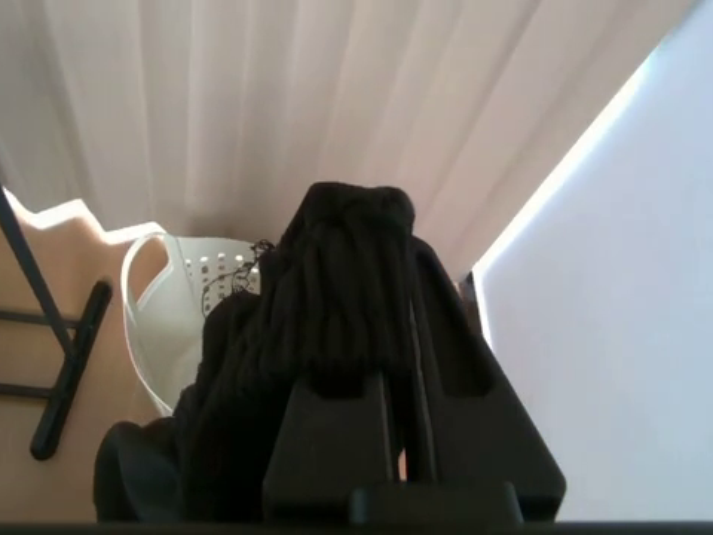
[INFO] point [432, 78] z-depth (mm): 916
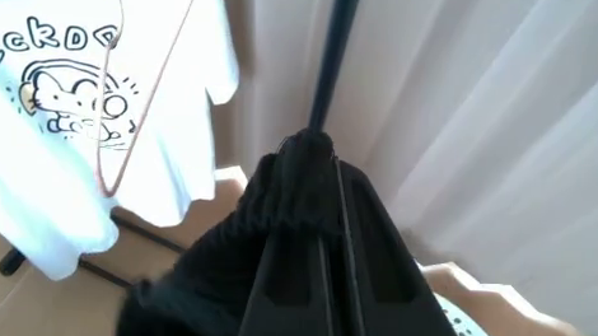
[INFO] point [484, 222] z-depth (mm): 1078
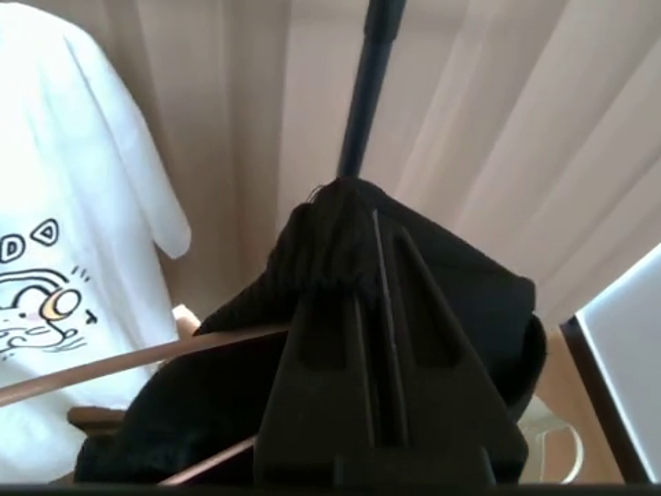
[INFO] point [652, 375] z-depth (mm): 1204
